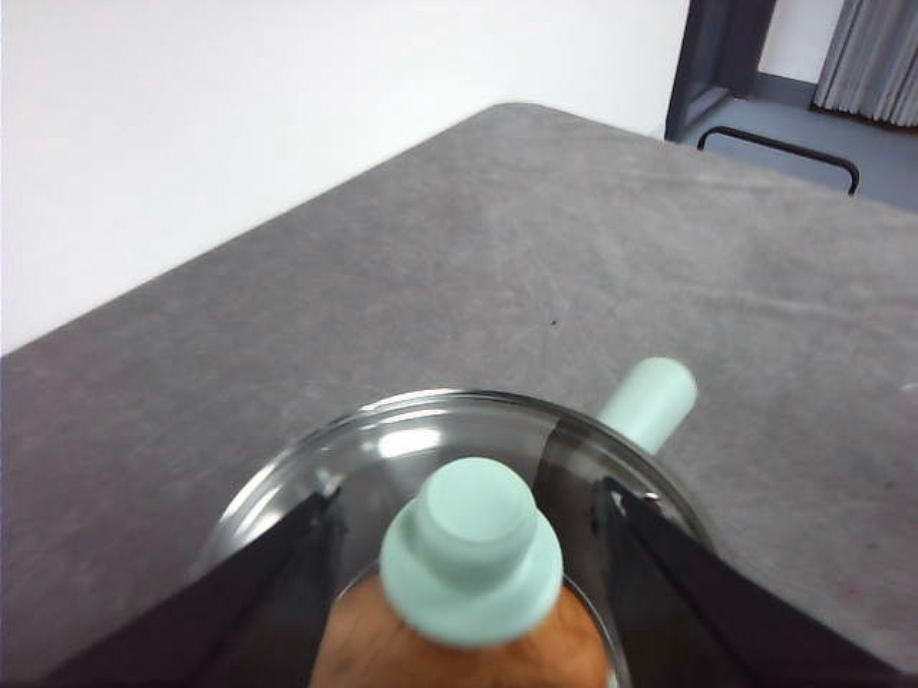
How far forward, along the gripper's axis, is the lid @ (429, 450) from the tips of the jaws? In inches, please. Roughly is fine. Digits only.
5
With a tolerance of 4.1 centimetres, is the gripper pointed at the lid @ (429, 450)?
no
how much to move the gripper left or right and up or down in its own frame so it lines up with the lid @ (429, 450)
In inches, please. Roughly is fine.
left by 1 / down by 2
